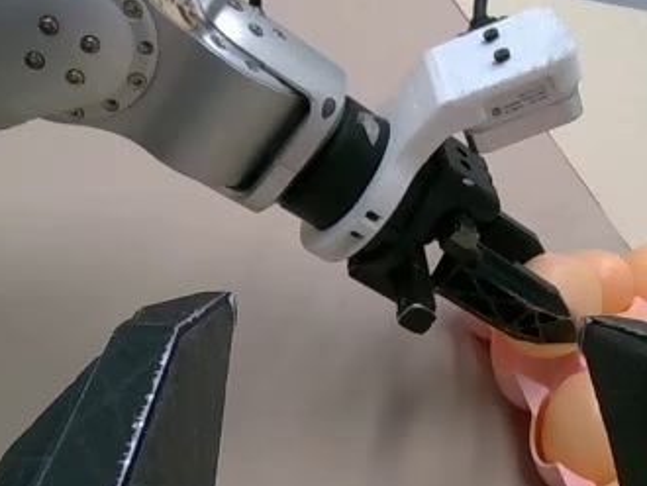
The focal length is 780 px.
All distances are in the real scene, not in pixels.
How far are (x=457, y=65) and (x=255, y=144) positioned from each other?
2.82 inches

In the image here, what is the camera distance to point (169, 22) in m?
0.233

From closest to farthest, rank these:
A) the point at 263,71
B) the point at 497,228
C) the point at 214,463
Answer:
1. the point at 214,463
2. the point at 263,71
3. the point at 497,228

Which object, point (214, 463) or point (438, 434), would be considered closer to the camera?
point (214, 463)

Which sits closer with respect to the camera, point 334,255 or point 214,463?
point 214,463

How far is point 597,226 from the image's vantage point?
489mm

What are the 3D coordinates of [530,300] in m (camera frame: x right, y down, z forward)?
(0.078, 0.022, 0.287)

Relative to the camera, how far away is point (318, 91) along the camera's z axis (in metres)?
0.255

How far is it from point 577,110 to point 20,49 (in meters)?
0.176

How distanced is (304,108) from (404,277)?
0.239 ft

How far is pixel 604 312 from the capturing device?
35.2 cm

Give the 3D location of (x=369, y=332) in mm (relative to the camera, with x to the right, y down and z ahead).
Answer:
(22, 43, 368)

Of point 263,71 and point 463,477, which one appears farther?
point 463,477

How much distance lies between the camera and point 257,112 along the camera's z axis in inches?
9.88

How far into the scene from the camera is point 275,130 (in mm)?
258

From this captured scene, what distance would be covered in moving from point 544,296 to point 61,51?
187mm

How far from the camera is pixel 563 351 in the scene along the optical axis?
0.312m

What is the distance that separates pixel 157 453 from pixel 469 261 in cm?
22.3

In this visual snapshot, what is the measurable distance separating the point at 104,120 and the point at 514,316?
163 mm

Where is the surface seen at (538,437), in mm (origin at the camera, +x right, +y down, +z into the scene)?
(89, 81, 313)

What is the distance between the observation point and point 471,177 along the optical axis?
0.278m

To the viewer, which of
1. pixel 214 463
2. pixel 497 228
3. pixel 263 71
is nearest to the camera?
pixel 214 463

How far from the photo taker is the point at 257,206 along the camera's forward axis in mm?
276
